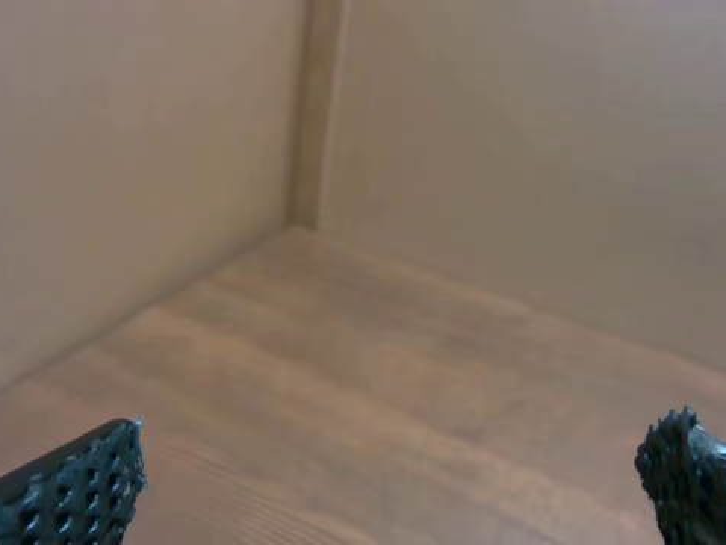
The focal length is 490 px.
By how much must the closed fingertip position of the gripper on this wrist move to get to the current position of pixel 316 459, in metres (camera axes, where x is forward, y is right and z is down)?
(0.440, -0.052, 0.169)

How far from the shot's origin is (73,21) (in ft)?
1.677

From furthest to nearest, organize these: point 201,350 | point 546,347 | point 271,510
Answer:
1. point 546,347
2. point 201,350
3. point 271,510

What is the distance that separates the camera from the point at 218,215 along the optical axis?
2.714ft

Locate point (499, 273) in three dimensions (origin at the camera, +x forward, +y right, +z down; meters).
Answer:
(0.884, 0.248, 0.001)

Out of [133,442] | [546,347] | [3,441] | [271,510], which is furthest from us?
[546,347]

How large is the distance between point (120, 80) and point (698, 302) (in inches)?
34.44

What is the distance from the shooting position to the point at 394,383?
0.653 meters

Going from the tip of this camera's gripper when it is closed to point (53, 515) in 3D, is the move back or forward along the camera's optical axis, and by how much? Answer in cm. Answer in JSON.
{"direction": "back", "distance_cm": 2.9}

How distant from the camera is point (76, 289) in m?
0.618

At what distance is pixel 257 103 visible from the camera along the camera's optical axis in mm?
825

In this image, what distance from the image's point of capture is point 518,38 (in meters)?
0.735

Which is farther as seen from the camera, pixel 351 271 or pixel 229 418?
pixel 351 271

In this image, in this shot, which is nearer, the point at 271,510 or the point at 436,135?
the point at 271,510

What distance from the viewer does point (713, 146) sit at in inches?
26.55

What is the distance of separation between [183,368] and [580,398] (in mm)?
532

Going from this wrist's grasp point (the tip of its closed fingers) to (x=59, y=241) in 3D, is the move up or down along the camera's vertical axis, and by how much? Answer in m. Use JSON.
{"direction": "up", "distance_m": 0.070}

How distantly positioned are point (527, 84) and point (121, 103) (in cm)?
57.3

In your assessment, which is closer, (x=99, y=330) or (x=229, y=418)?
(x=229, y=418)

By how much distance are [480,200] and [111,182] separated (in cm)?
56.8

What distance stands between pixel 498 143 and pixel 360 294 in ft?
1.113

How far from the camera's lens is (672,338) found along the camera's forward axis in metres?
0.789

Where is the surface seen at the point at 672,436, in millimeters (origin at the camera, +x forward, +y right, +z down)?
(83, 54, 29)

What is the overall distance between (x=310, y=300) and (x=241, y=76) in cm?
36.5

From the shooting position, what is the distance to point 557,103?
2.440 feet

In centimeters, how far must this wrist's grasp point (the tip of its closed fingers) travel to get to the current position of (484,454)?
52.2

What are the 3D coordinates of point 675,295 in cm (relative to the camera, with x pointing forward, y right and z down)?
(76.5, 50.0, 3.8)
